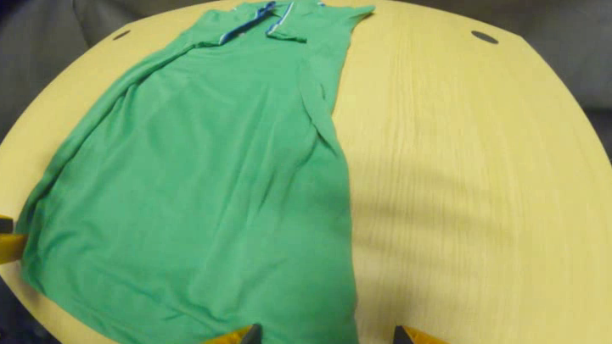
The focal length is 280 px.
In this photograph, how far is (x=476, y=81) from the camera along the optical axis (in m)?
0.270

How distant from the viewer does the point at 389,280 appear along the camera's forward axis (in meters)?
0.144

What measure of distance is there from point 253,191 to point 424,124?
0.496ft

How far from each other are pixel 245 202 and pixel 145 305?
10.6cm

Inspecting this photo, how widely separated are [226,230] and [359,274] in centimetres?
8.9

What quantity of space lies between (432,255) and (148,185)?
215mm

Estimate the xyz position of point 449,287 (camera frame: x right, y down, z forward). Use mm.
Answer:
(86, 74, 137)

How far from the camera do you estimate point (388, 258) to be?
153 millimetres

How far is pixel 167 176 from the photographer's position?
203 mm

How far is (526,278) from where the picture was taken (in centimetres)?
13.4

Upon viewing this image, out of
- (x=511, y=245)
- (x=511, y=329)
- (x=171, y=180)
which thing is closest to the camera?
(x=511, y=329)

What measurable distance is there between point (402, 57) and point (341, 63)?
0.079 meters

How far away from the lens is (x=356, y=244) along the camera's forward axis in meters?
0.160

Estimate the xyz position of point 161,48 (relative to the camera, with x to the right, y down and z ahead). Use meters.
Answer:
(-0.239, -0.254, 0.383)

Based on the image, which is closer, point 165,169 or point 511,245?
point 511,245

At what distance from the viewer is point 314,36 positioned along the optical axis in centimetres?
33.0

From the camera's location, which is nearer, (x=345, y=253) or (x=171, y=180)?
(x=345, y=253)

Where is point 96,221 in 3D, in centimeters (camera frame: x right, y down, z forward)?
(-17.7, 3.3, 18.2)

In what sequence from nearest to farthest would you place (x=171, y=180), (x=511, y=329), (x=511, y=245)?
(x=511, y=329), (x=511, y=245), (x=171, y=180)

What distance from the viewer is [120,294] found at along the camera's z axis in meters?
0.146

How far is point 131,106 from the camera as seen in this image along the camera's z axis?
0.887 ft

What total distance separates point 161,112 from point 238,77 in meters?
0.089
